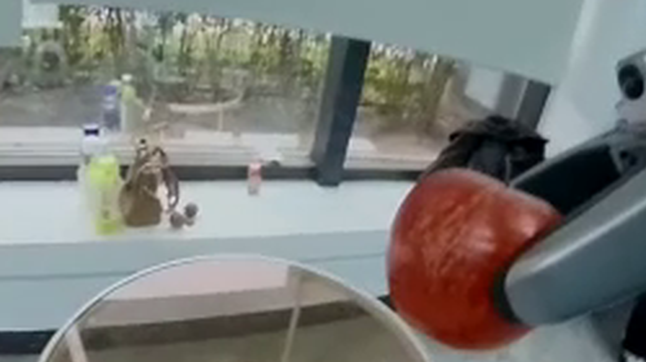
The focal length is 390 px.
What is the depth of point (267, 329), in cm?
74.2
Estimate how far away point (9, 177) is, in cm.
92.4
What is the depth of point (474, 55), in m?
1.280
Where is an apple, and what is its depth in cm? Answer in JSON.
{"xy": [461, 259], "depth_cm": 14.4}
